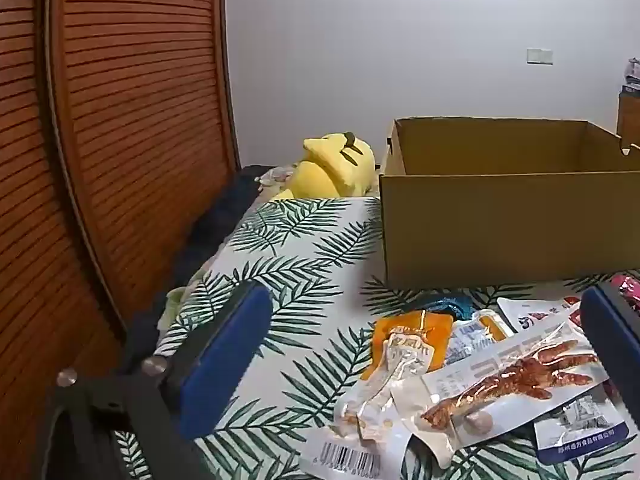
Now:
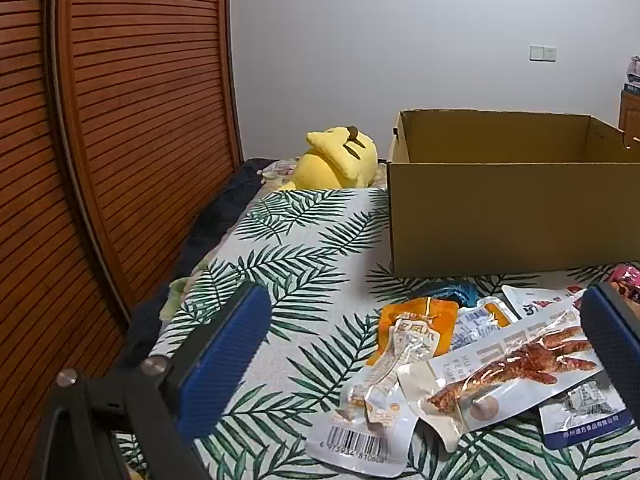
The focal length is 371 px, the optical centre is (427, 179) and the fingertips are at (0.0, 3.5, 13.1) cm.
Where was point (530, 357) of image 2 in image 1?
[524, 372]
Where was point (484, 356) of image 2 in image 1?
[478, 371]
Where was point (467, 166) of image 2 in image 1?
[460, 180]
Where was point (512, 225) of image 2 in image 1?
[507, 237]
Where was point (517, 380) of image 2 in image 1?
[511, 395]
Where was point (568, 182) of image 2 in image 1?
[563, 194]
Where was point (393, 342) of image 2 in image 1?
[386, 357]
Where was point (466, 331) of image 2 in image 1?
[460, 345]
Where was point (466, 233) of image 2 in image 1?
[460, 245]
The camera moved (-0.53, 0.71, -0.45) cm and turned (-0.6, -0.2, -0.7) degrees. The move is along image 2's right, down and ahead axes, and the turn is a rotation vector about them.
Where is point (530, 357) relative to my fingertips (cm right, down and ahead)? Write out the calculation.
In image 1: (524, 372)
Lens distortion: too large to triangulate
Depth by eye ~ 22.8 cm
Right of the camera ~ 7.1 cm
Down from the camera ~ 12.2 cm
From the fingertips = (right, down, depth) - fingertips = (7.1, 12.2, 22.8) - (0.0, 3.5, 13.1) = (7.1, 8.7, 9.7) cm
Is that point where the fingertips would close? no
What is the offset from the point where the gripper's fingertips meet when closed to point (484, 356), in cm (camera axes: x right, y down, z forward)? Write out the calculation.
In image 1: (478, 371)
Lens distortion: too large to triangulate
Depth by eye ~ 23.8 cm
Right of the camera ~ 4.0 cm
Down from the camera ~ 12.4 cm
From the fingertips = (right, down, depth) - fingertips = (4.0, 12.4, 23.8) - (0.0, 3.5, 13.1) = (4.0, 8.9, 10.7) cm
Is that point where the fingertips would close? no
